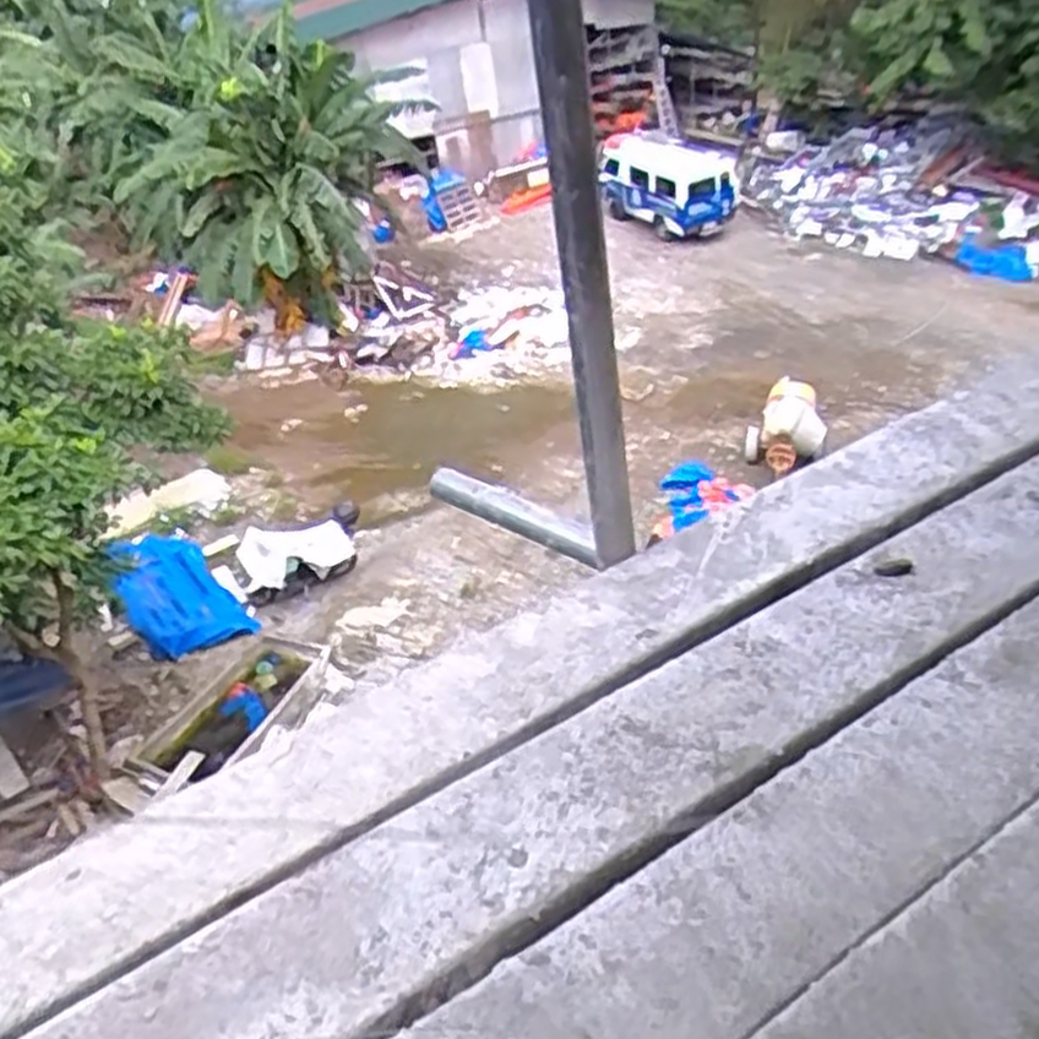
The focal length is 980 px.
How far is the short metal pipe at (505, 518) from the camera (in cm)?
137.0
